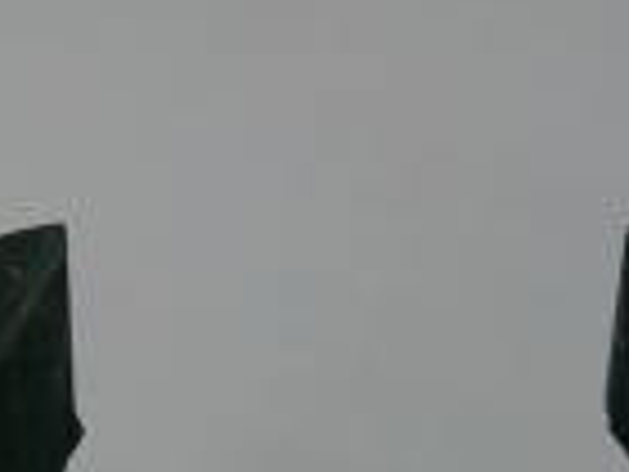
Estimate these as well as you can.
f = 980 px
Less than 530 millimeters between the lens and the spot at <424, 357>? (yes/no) yes
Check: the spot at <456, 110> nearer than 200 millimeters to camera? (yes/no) no
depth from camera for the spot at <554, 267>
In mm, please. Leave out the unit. 250
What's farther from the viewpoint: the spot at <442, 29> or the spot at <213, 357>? spot at <442, 29>
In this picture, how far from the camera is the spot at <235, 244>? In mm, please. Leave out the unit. 245
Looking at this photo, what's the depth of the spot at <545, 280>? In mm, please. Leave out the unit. 247
